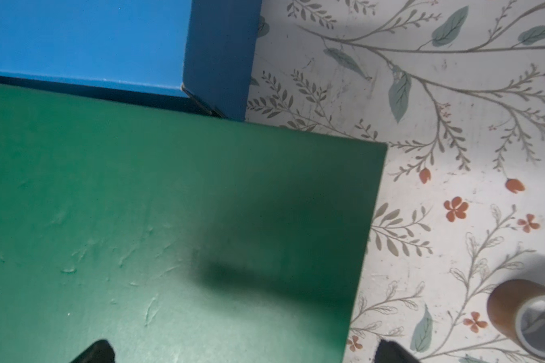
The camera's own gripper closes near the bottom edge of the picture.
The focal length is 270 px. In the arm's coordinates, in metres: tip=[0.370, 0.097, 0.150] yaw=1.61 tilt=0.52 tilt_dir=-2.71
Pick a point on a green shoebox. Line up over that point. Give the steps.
Green shoebox: pixel (167, 233)
Where the gripper would land: (262, 326)
Offset right in the image ≈ -0.046 m
Offset up in the image ≈ 0.038 m
Image right, in the arm's axes = (cos(yaw), sin(yaw)) = (cos(1.61), sin(1.61)) = (-0.039, 0.999)
Image up, in the arm's axes = (-sin(yaw), cos(yaw)) = (-0.999, -0.039)
Move = offset right × image right + offset up × image up = -0.046 × (-0.039, 0.999) + 0.038 × (-0.999, -0.039) = (-0.036, -0.047) m
Goal = tip + move = (0.370, 0.097) + (-0.036, -0.047) = (0.334, 0.050) m
Distance to move = √((-0.036)² + (-0.047)²) = 0.059 m
Lined up before the move (within 0.02 m)? 0.059 ≥ 0.02, so no
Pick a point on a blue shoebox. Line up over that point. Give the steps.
Blue shoebox: pixel (145, 31)
Where the gripper would land: (262, 326)
Offset right in the image ≈ -0.056 m
Offset up in the image ≈ 0.128 m
Image right, in the arm's axes = (cos(yaw), sin(yaw)) = (cos(1.61), sin(1.61)) = (-0.039, 0.999)
Image up, in the arm's axes = (-sin(yaw), cos(yaw)) = (-0.999, -0.039)
Move = offset right × image right + offset up × image up = -0.056 × (-0.039, 0.999) + 0.128 × (-0.999, -0.039) = (-0.126, -0.061) m
Goal = tip + move = (0.370, 0.097) + (-0.126, -0.061) = (0.244, 0.036) m
Distance to move = √((-0.126)² + (-0.061)²) = 0.140 m
Lined up before the move (within 0.02 m)? 0.140 ≥ 0.02, so no
